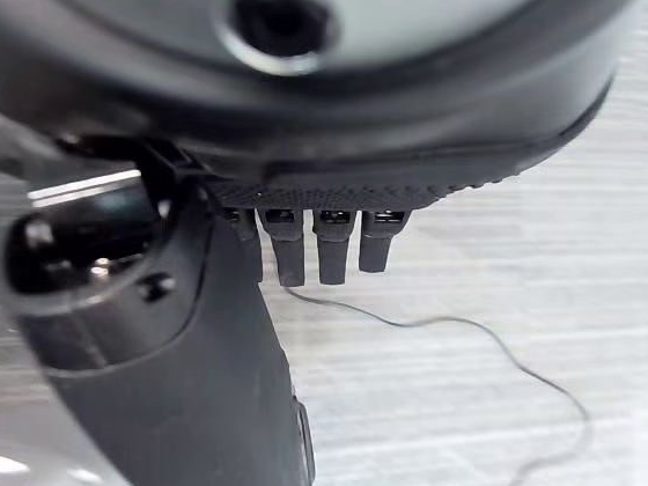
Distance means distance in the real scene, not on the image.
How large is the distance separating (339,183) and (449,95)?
2.9 centimetres

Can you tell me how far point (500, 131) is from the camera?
0.067 metres

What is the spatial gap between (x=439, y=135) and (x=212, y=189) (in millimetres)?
46

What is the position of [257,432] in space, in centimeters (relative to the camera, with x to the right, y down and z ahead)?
(-1.4, 4.0, 7.4)

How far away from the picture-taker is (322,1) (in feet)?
0.154

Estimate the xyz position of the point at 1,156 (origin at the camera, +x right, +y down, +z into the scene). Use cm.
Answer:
(-8.0, -2.1, 8.7)

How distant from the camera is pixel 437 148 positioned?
0.223ft

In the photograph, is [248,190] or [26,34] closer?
[26,34]

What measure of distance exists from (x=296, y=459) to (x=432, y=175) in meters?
0.077

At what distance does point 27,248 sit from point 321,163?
1.96 inches

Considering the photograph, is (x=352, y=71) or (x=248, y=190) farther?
(x=248, y=190)

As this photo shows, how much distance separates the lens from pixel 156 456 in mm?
61

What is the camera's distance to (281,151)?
0.061 metres

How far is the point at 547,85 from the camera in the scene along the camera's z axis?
0.061 meters

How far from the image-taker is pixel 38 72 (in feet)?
0.160

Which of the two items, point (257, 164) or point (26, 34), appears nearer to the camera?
point (26, 34)

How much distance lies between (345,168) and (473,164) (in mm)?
27

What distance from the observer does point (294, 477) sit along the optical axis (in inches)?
3.39

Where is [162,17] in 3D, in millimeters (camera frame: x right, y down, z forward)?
(-21, -30, 47)

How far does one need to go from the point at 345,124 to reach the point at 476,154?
0.099 ft

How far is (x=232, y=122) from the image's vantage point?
0.055 meters
